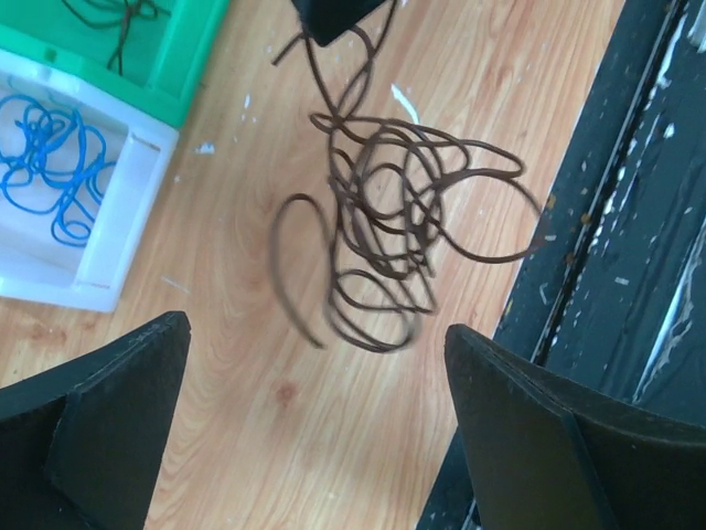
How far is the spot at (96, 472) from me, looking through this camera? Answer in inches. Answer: Maybe 3.4 in.
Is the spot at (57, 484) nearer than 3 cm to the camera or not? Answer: no
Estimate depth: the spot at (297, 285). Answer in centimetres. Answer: About 31.8 cm from the camera.
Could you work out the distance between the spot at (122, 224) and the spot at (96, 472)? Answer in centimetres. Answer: Best guess: 21.8 cm.
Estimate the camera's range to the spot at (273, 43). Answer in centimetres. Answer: The camera is 31.8 cm from the spot at (273, 43).
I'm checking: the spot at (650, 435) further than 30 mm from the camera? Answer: yes
